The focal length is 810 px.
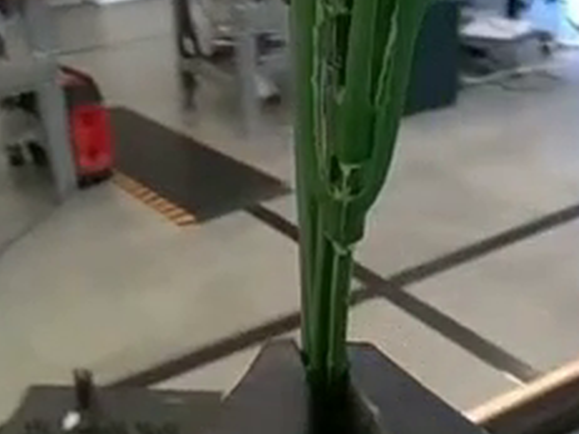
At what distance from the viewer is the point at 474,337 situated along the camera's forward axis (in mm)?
2154

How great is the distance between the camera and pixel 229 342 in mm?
2209

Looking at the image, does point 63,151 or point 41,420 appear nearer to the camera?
point 41,420

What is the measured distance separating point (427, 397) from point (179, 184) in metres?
3.165

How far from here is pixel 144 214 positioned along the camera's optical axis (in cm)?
303.5

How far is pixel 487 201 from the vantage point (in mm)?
2965

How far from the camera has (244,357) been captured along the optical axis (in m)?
2.140

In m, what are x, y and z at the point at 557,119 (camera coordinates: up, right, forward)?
(0.436, 1.199, 3.726)

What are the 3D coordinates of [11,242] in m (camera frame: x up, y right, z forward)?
(-0.091, -0.999, 2.862)

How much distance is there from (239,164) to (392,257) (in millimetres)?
1022

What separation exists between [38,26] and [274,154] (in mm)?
1090

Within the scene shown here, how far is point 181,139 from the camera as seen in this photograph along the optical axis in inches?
145.89

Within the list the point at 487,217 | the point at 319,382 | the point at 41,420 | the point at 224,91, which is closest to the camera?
the point at 319,382

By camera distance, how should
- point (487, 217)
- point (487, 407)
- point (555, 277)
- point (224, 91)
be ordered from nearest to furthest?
point (487, 407) < point (555, 277) < point (487, 217) < point (224, 91)

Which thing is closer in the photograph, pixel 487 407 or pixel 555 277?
pixel 487 407

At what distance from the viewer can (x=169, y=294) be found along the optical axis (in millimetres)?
2464

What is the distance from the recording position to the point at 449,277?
2.469m

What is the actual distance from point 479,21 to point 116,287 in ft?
9.606

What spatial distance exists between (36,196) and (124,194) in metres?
0.366

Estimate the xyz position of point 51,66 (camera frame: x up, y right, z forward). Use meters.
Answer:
(0.555, -0.884, 2.982)

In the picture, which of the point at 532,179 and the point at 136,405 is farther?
the point at 532,179

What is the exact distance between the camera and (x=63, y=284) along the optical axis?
8.426 ft

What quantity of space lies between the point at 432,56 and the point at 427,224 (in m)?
1.346
